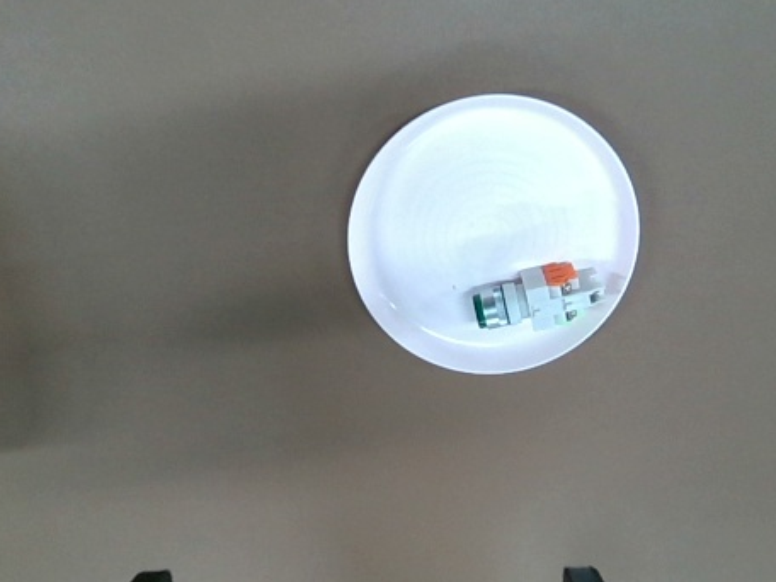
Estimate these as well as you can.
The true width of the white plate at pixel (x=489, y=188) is 18.4 centimetres.
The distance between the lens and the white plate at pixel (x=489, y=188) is 41.2 centimetres.
